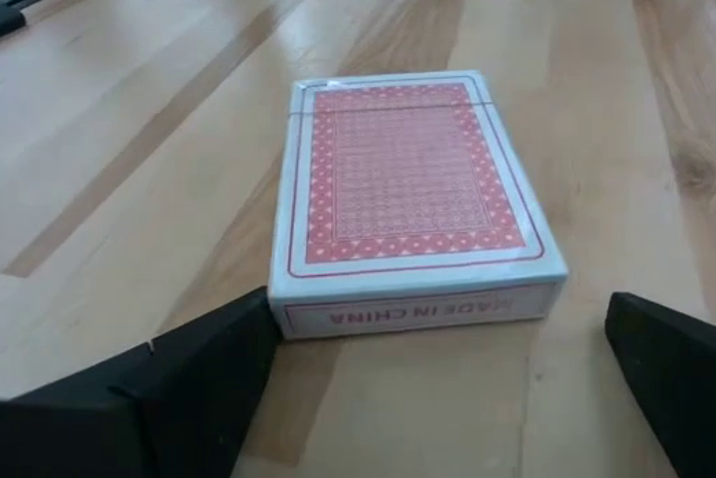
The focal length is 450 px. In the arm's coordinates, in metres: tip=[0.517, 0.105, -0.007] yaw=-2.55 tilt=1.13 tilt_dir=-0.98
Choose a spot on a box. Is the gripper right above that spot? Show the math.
Box: pixel (411, 201)
Spot straight below the gripper: (448, 307)
Offset right in the picture ≈ -0.009 m
Offset up in the picture ≈ 0.021 m
Picture right, in the arm's axes = (cos(yaw), sin(yaw)) = (cos(-2.55), sin(-2.55)) = (-0.830, -0.558)
Picture up, in the arm's axes = (-sin(yaw), cos(yaw)) = (0.558, -0.830)
Move = offset right × picture right + offset up × picture up = -0.009 × (-0.830, -0.558) + 0.021 × (0.558, -0.830) = (0.019, -0.012) m
New position = tip + move = (0.517, 0.105) + (0.019, -0.012) = (0.536, 0.093) m
Distance to move = √(0.019² + (-0.012)²) = 0.022 m
Lined up (within 0.02 m)? 0.022 ≥ 0.02, so no
